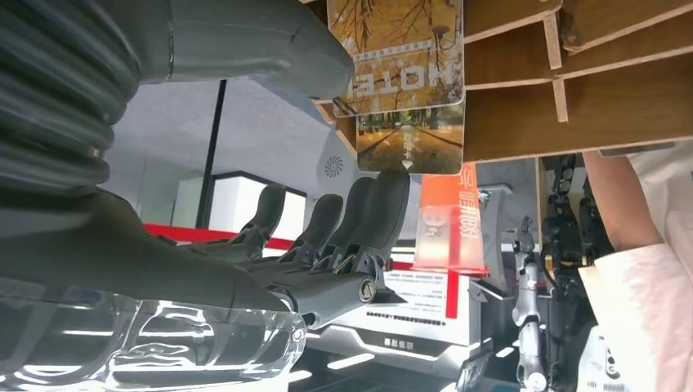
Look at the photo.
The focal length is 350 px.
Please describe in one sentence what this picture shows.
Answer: A dark robotic hand with extended fingers is positioned beside cards with an autumn tree design near a wooden compartmented rack, with an orange object and a person's arm also in view.
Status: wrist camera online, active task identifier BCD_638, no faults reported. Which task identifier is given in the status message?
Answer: The active task identifier is BCD_638.
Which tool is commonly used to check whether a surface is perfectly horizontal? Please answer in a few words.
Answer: A spirit level
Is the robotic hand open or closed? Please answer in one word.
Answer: Open
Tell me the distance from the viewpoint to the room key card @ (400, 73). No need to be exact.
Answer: 13 centimeters.
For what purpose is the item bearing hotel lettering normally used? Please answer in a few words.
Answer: Unlocking a hotel room door
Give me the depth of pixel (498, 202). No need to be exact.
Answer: 334 centimeters.
